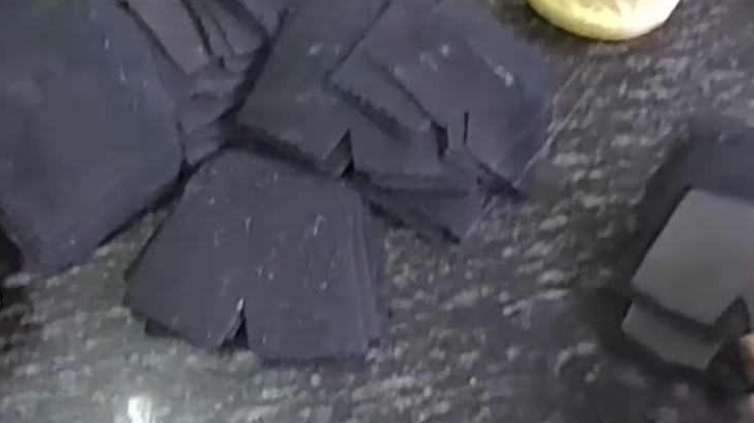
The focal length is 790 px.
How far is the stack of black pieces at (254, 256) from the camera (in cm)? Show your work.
Edges: (126, 279), (382, 279)
Real size ≈ 11.4 cm
Size in the image = 382 - 126 = 256 px
Distance = focal length * real size / size in the image = 790 * 11.4 / 256 = 35.2 cm
